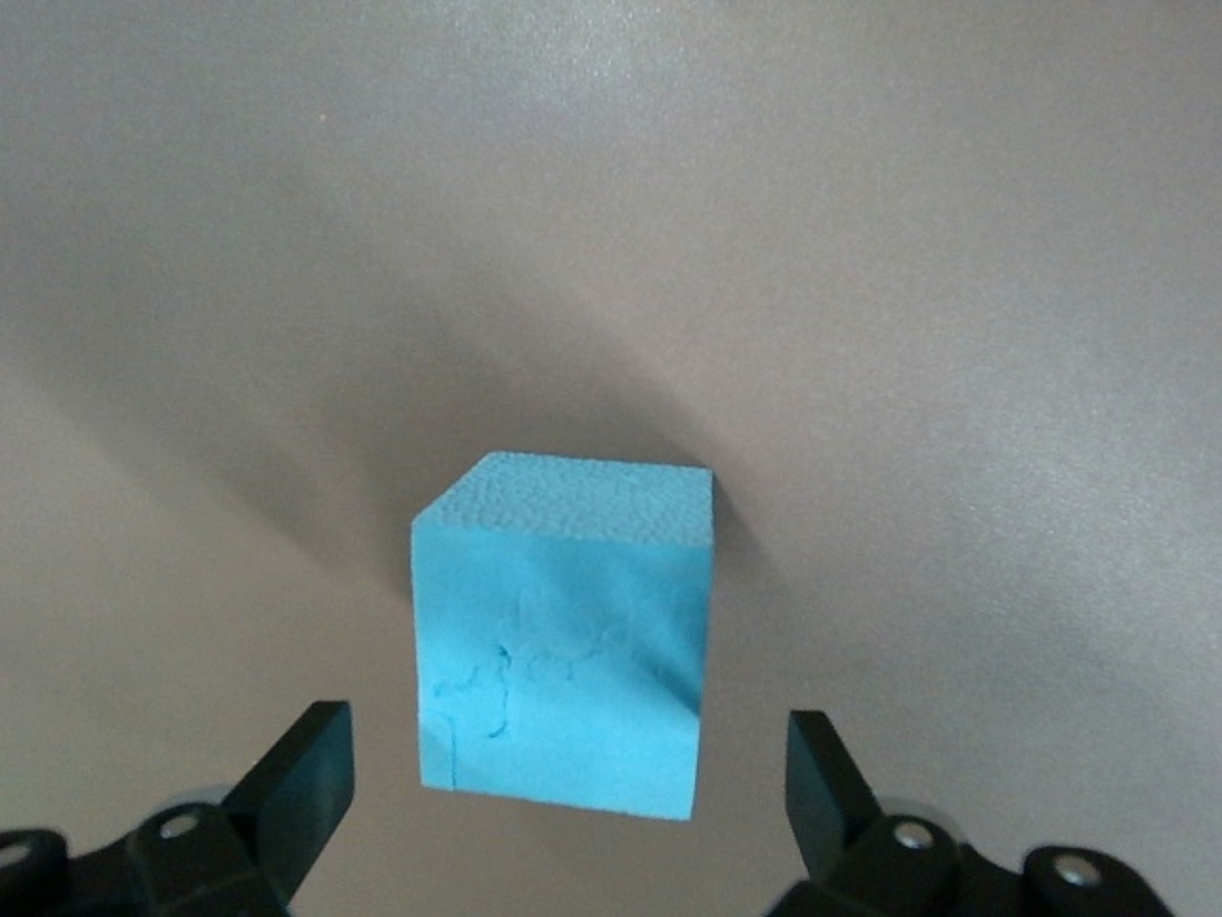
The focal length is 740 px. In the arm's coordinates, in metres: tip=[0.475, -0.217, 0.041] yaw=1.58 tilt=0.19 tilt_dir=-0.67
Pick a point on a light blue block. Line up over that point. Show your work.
Light blue block: pixel (562, 572)
Spot straight below the gripper: (570, 746)
Error right in the picture ≈ 0.002 m
Error up in the picture ≈ 0.046 m
Picture right, in the arm's axes = (cos(yaw), sin(yaw)) = (cos(1.58), sin(1.58)) = (-0.009, 1.000)
Picture up, in the arm's axes = (-sin(yaw), cos(yaw)) = (-1.000, -0.009)
Move = error right × picture right + error up × picture up = 0.002 × (-0.009, 1.000) + 0.046 × (-1.000, -0.009) = (-0.046, 0.002) m
New position = tip + move = (0.475, -0.217) + (-0.046, 0.002) = (0.429, -0.215) m
Length of the move = √((-0.046)² + 0.002²) = 0.046 m
Lined up before the move (within 0.02 m)? 0.046 ≥ 0.02, so no
